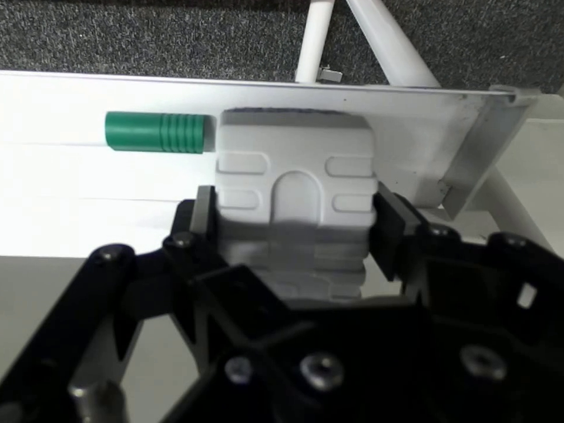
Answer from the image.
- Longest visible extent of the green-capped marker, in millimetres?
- 42 millimeters.
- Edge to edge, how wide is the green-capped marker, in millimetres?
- 17 millimeters.
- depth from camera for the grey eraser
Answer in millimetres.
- 156 millimeters.
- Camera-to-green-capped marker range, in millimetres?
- 174 millimeters.
